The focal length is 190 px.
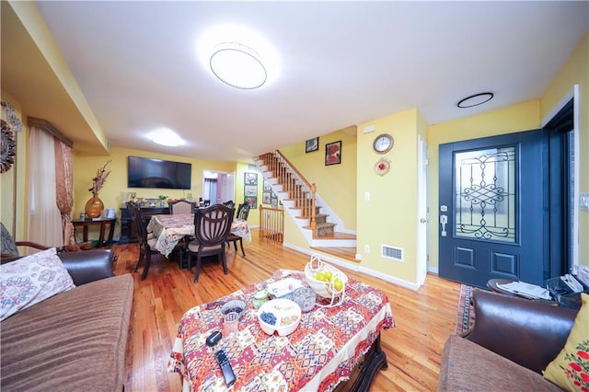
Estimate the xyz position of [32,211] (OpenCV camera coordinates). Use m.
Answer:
(-3.14, 0.18, 2.26)

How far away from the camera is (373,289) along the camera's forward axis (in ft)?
4.53

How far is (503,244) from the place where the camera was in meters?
2.23

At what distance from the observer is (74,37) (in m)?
1.32

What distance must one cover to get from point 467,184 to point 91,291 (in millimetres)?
4020

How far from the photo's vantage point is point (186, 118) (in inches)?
106

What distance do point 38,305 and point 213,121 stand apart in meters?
2.46

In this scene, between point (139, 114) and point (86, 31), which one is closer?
point (86, 31)

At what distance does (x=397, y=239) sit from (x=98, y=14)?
3.37m

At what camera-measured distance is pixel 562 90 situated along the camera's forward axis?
5.24ft

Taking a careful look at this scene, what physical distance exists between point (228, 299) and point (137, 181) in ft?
16.2

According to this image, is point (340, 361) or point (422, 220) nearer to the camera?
point (340, 361)

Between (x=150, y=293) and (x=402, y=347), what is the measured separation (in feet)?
8.41

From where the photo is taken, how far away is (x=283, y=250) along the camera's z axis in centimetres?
393

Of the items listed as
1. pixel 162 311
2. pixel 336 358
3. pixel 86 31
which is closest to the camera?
pixel 336 358

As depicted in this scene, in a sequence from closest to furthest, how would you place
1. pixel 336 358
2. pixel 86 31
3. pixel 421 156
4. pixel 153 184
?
pixel 336 358 < pixel 86 31 < pixel 421 156 < pixel 153 184

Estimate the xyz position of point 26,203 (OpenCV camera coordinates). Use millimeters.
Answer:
(-3092, 90, 2174)

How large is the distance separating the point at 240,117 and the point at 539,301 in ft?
10.8

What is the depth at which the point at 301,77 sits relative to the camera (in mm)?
1771

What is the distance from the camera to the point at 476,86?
6.10 ft

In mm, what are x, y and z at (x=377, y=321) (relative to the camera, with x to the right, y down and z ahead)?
(526, 793, 1191)

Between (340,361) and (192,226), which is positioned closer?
(340,361)

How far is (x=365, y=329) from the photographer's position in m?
1.05
